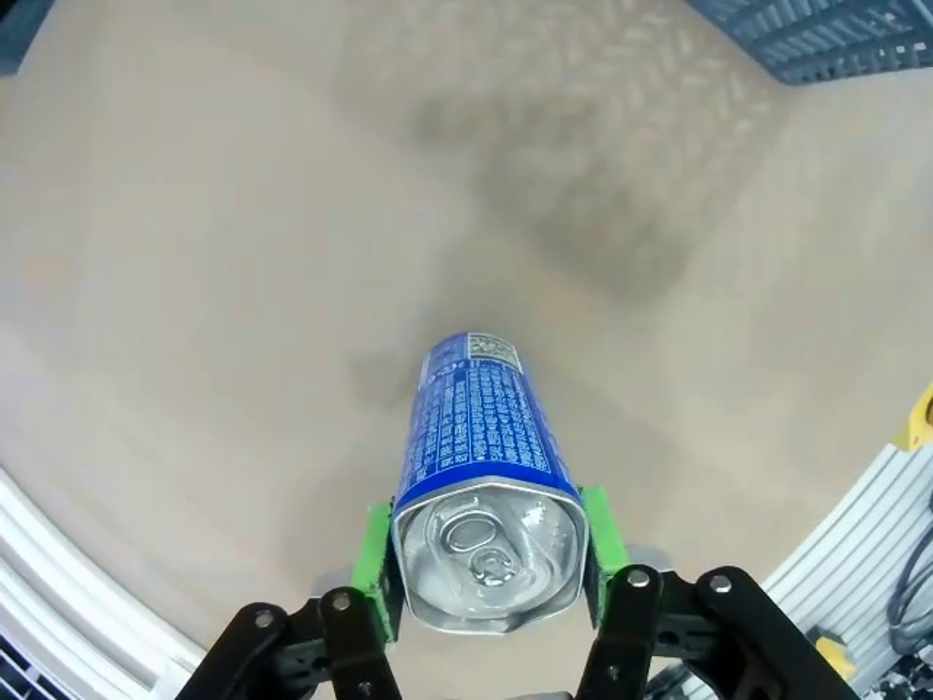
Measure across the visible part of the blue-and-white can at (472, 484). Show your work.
True span ≈ 4.4 cm
Edges: (394, 504), (563, 463)
Span in the image = √((563 - 394)² + (504 - 463)²) = 174 px
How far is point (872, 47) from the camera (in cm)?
12.9
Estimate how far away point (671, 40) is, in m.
0.203
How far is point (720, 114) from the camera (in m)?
0.213
